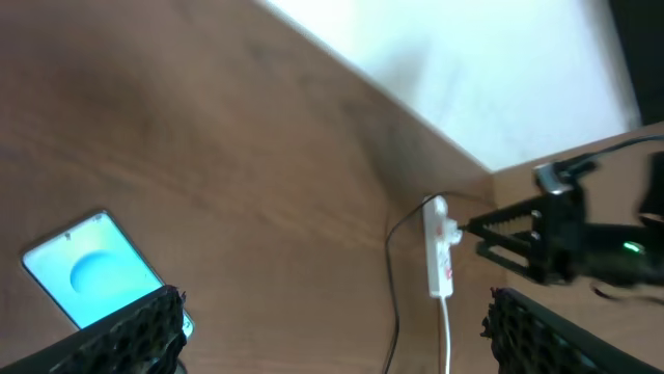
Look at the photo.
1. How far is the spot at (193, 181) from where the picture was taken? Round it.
15 in
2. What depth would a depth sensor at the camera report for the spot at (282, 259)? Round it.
17 in
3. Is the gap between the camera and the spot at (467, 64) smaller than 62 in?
yes
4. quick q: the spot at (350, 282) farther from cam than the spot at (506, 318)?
yes
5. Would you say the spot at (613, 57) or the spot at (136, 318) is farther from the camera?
the spot at (613, 57)
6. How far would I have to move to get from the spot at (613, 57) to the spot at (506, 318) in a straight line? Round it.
31 in
